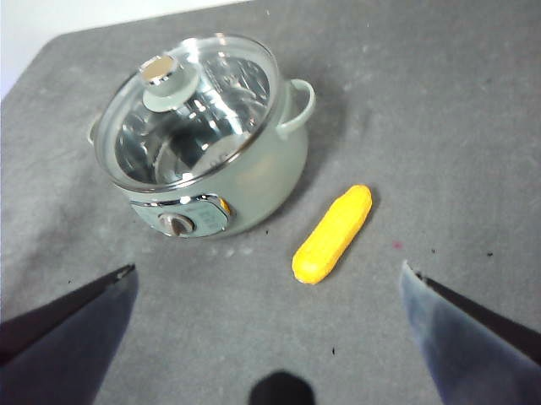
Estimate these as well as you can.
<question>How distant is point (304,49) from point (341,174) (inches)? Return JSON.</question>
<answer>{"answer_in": 10.6}</answer>
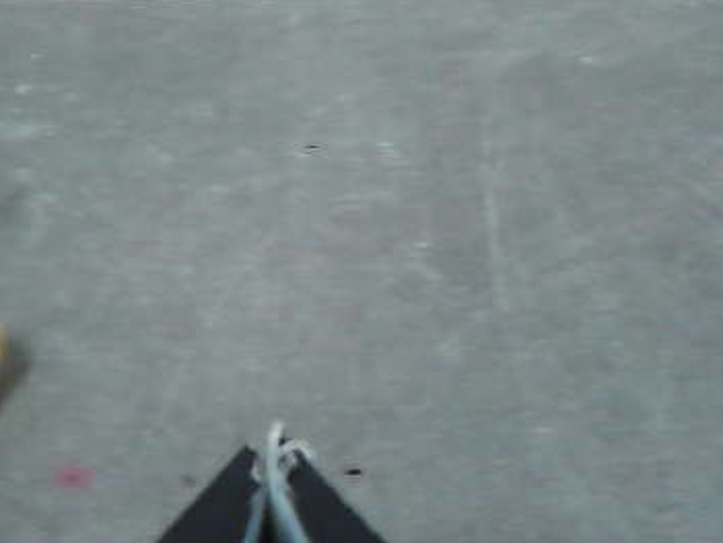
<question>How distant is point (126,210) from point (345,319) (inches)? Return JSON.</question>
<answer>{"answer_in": 5.2}</answer>
